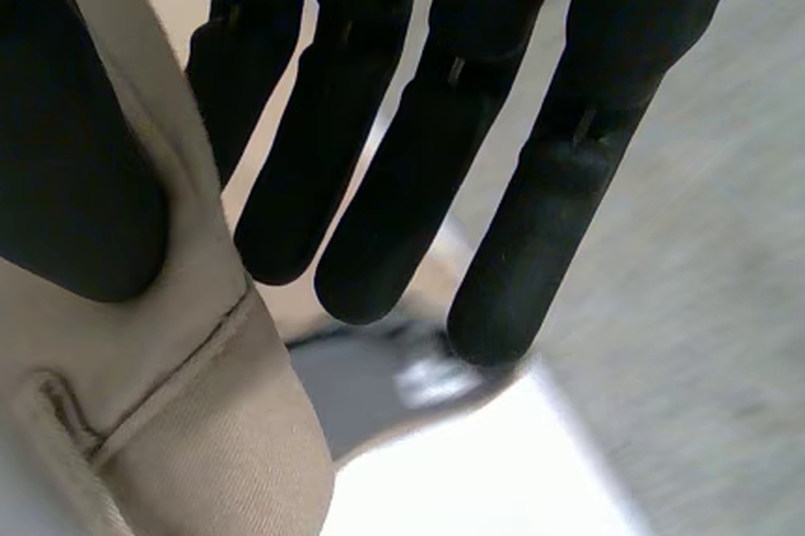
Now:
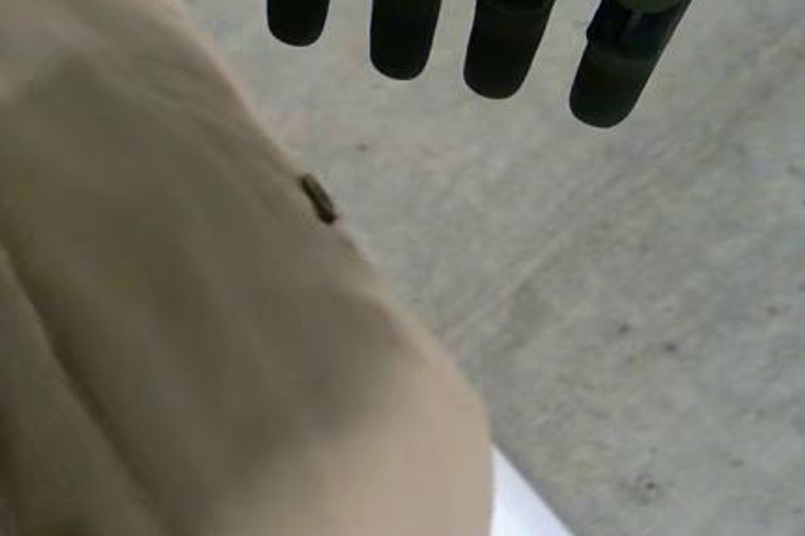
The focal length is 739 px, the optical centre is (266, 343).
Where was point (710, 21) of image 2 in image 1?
out of view
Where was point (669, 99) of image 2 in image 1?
out of view
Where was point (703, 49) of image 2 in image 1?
out of view
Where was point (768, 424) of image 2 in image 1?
[700, 123]
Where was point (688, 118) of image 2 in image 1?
out of view
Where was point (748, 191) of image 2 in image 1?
out of view
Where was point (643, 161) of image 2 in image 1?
out of view
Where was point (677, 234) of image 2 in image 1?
out of view
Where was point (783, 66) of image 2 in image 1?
out of view
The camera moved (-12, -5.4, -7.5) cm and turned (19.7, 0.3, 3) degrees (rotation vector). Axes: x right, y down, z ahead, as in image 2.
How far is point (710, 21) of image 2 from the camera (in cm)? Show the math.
In image 1: out of view, so can't triangulate
Depth: about 63.1 cm
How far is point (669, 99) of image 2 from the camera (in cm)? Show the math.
In image 1: out of view, so can't triangulate
Depth: about 64.0 cm
